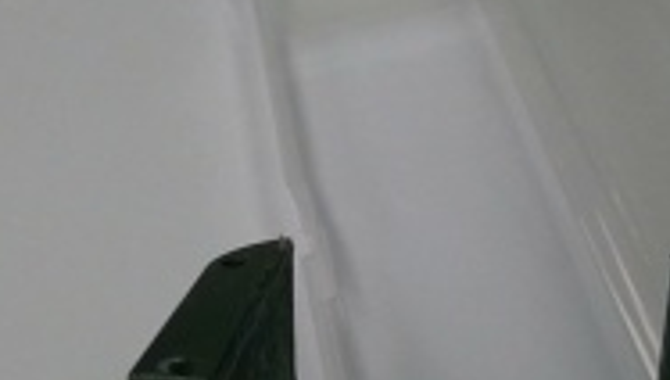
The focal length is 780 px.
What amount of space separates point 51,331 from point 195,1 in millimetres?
123

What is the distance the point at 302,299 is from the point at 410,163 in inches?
1.93

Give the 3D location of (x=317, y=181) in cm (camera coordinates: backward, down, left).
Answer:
(-21.6, -0.2, 0.4)

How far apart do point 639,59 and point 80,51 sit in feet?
0.577

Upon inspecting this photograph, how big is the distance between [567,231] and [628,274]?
0.062ft

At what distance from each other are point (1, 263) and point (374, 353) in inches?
4.21

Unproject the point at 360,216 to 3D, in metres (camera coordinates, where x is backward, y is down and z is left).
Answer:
(-0.207, 0.007, -0.007)

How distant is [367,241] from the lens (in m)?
0.202

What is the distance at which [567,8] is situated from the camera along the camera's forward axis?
24.1cm

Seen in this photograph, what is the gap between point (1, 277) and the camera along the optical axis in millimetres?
215

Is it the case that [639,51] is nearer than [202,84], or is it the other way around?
[639,51]

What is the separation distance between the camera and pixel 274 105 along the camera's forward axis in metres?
0.236

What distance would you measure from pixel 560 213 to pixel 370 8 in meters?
0.098

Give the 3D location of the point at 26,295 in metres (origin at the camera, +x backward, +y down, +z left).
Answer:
(-0.210, 0.028, 0.080)

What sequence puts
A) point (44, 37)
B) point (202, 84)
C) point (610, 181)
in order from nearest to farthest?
point (610, 181) < point (202, 84) < point (44, 37)

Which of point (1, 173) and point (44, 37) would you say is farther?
point (44, 37)

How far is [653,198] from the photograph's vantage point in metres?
0.194

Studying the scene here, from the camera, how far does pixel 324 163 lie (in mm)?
219

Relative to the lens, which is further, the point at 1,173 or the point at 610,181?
the point at 1,173

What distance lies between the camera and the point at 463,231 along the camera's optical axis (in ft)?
0.651

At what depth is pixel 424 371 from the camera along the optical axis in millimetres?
178

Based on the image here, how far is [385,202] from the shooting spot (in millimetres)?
208

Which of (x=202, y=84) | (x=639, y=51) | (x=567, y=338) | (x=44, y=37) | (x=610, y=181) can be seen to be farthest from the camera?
(x=44, y=37)
